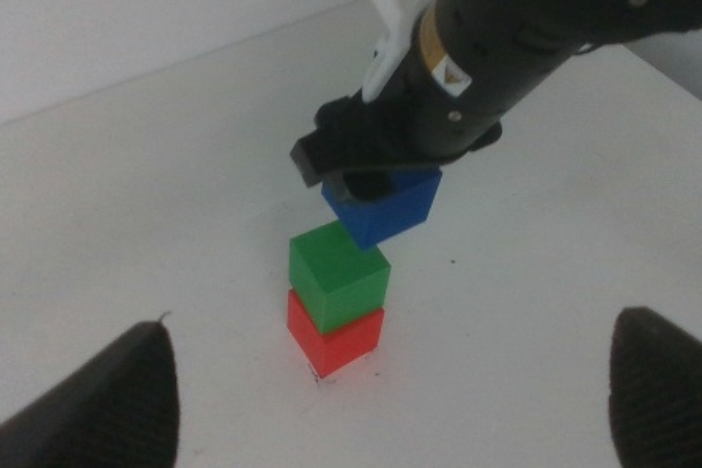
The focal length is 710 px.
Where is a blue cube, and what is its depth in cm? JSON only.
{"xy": [375, 221], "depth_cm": 40.0}
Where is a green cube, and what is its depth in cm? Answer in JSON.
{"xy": [340, 273], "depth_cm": 44.9}
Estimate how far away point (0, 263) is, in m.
0.561
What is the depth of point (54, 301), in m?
0.542
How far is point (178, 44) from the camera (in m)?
0.713
